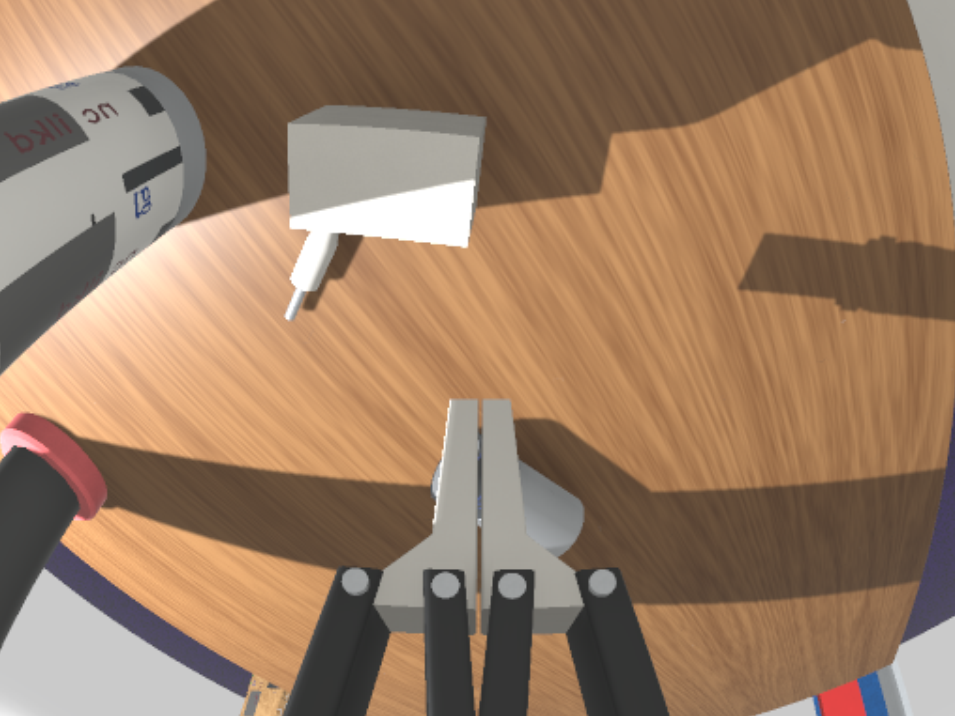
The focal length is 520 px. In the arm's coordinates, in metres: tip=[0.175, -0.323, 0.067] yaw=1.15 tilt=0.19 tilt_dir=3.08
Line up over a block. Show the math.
Block: pixel (386, 173)
Going straight down, the gripper lands at: (494, 281)
Error right in the picture ≈ -0.027 m
Error up in the picture ≈ 0.047 m
Picture right, in the arm's axes = (cos(yaw), sin(yaw)) = (cos(1.15), sin(1.15)) = (0.408, 0.913)
Picture up, in the arm's axes = (-sin(yaw), cos(yaw)) = (-0.913, 0.408)
Move = error right * picture right + error up * picture up = -0.027 * (0.408, 0.913) + 0.047 * (-0.913, 0.408) = (-0.054, -0.005) m
Target = tip + move = (0.175, -0.323) + (-0.054, -0.005) = (0.121, -0.328) m
Distance to move = sqrt((-0.054)^2 + (-0.005)^2) = 0.054 m
Lined up before the move (within 0.02 m)? 0.054 >= 0.02, so no
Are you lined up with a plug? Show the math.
Plug: pixel (311, 267)
Going straight down, the gripper lands at: (494, 281)
Error right in the picture ≈ -0.061 m
Error up in the picture ≈ 0.009 m
Picture right, in the arm's axes = (cos(yaw), sin(yaw)) = (cos(1.15), sin(1.15)) = (0.408, 0.913)
Picture up, in the arm's axes = (-sin(yaw), cos(yaw)) = (-0.913, 0.408)
Move = error right * picture right + error up * picture up = -0.061 * (0.408, 0.913) + 0.009 * (-0.913, 0.408) = (-0.033, -0.052) m
Target = tip + move = (0.175, -0.323) + (-0.033, -0.052) = (0.142, -0.375) m
Distance to move = sqrt((-0.033)^2 + (-0.052)^2) = 0.062 m
Lined up (within 0.02 m)? 0.062 >= 0.02, so no
